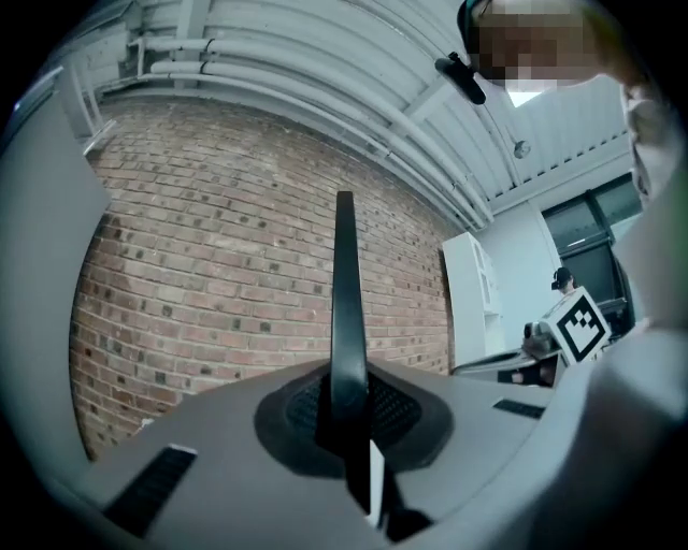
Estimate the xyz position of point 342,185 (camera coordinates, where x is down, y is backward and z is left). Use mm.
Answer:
(-585, -966, 4)

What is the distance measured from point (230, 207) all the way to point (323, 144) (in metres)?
0.866

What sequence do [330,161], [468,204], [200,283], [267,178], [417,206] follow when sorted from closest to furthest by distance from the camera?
1. [200,283]
2. [267,178]
3. [330,161]
4. [417,206]
5. [468,204]

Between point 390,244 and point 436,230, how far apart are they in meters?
0.854

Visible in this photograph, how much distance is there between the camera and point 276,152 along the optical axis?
781mm

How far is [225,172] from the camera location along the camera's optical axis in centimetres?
60.2

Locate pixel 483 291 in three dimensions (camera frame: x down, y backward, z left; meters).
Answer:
(0.121, -1.001, -1.061)

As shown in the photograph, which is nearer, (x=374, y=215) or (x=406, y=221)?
(x=374, y=215)

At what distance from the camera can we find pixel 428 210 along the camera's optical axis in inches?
61.34

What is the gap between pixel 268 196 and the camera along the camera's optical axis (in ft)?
2.276

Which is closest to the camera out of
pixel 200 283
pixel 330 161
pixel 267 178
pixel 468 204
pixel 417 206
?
pixel 200 283

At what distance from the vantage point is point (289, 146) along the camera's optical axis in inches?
33.08

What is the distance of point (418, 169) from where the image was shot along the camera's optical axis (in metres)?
1.348

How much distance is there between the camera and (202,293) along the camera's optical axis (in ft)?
1.549

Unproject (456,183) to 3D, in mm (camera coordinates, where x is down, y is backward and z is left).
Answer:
(-1027, -1434, -1252)

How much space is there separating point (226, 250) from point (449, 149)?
7.391 ft

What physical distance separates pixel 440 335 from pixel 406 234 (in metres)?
0.821

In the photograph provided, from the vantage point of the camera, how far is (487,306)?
996mm

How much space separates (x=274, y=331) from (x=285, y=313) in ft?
0.268

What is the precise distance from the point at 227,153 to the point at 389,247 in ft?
3.621

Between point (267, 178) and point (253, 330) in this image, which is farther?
point (267, 178)

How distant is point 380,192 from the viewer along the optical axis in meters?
1.156

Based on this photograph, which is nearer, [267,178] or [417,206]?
[267,178]
